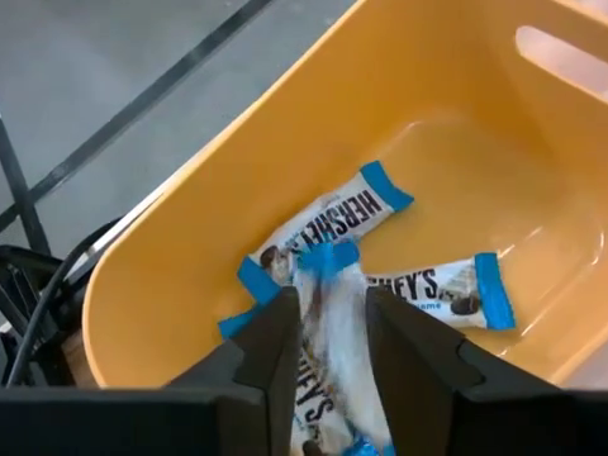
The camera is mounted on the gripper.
Q1. Of the yellow bin near (x=266, y=165) and the point at (x=381, y=361), which lies nearer to the camera? Use a full sentence.
A1. Measured from the camera, the closer of the yellow bin near (x=266, y=165) and the point at (x=381, y=361) is the point at (x=381, y=361).

Q2. For this image, determine the depth of the blue-and-white candy near (x=323, y=342). Use a full sentence.
A2. In this image, the depth of the blue-and-white candy near (x=323, y=342) is roughly 17.5 centimetres.

Q3. Which sits further from the lens, the point at (x=190, y=153) or the point at (x=232, y=247)? Use a full sentence.
A3. Looking at the point at (x=232, y=247) and the point at (x=190, y=153), the one further back is the point at (x=190, y=153).

Q4. nearer the camera? the point at (x=25, y=137) or the point at (x=598, y=416)
Use a full sentence.
A4. Comparing how far the point at (x=25, y=137) and the point at (x=598, y=416) are from the camera, the nearer is the point at (x=598, y=416).

